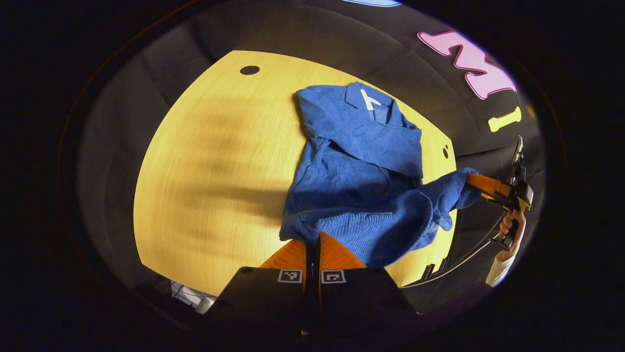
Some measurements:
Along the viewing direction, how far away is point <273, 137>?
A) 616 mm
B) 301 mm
B) 301 mm
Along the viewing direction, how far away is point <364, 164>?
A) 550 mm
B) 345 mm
B) 345 mm
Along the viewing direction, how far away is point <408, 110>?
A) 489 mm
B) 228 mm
A) 489 mm
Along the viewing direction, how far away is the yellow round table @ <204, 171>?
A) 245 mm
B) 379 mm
A) 245 mm
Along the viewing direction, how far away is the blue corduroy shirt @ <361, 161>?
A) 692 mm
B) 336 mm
B) 336 mm
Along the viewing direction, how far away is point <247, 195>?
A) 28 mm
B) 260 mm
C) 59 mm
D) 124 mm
B) 260 mm
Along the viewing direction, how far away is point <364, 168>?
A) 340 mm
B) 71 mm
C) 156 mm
A) 340 mm
